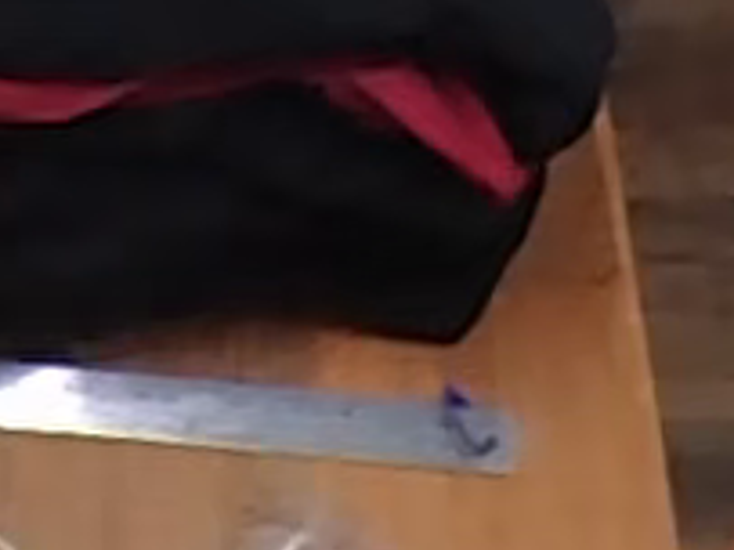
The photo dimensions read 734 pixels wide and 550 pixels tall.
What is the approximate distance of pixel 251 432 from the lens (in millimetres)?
822

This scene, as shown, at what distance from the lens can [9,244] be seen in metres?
0.761

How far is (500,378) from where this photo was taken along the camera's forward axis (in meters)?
0.845

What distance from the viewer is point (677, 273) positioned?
181.4 centimetres

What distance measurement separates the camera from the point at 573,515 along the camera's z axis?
2.683ft

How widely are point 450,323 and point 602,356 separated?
2.48 inches

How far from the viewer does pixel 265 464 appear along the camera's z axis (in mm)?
814

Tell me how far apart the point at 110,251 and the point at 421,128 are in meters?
0.123

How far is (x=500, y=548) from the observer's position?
809 millimetres

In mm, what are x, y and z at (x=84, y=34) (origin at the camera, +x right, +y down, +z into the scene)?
(-97, -83, 727)

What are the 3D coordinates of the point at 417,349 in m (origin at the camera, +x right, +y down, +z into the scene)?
(0.020, 0.030, 0.850)

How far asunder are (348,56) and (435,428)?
17.0 centimetres

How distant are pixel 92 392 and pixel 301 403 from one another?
8.2 centimetres

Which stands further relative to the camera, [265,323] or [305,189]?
[265,323]

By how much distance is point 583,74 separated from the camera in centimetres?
76.3

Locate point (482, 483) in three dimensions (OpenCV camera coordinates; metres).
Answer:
(0.045, 0.081, 0.823)

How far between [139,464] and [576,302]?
0.193m

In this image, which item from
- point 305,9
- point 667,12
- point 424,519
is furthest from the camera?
point 667,12

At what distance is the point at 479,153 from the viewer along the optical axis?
2.458 ft

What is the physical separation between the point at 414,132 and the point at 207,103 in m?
0.074

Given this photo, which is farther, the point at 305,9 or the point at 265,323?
the point at 265,323

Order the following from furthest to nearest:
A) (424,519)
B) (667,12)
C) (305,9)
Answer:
(667,12)
(424,519)
(305,9)
